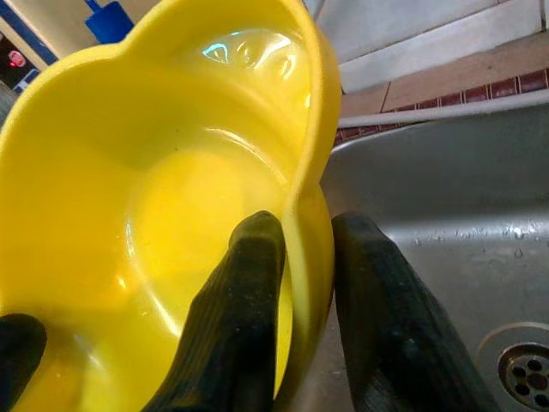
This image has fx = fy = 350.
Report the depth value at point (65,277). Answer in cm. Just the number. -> 14.2
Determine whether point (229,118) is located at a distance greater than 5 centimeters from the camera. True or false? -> True
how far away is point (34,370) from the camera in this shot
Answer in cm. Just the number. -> 12.5
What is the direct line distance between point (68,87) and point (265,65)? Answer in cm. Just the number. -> 6.0
